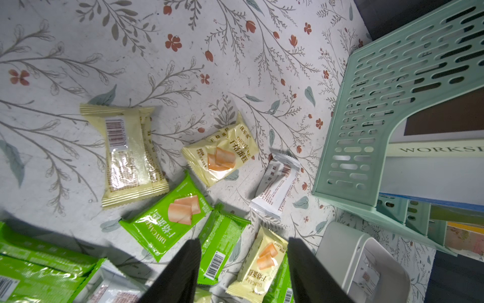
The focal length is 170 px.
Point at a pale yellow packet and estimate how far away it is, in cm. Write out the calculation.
Position in the image: (259, 268)
Edges: (245, 259), (275, 276)
Span in pixels = √((275 − 245)² + (276 − 259)²) = 34 px
Actual span ≈ 4.5 cm
Depth = focal length × actual span ÷ span in pixels = 170 × 4.5 ÷ 34 = 22.5 cm
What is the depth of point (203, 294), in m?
0.189
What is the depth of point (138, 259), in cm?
16.8
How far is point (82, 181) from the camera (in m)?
0.149
